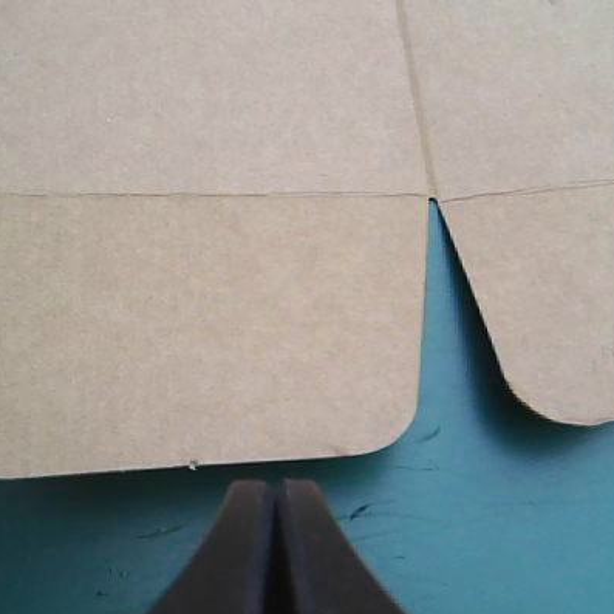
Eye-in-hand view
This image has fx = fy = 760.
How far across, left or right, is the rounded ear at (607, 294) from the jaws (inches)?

About 4.3 in to the right.

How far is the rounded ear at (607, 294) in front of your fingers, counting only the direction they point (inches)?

About 5.4 in, forward only.

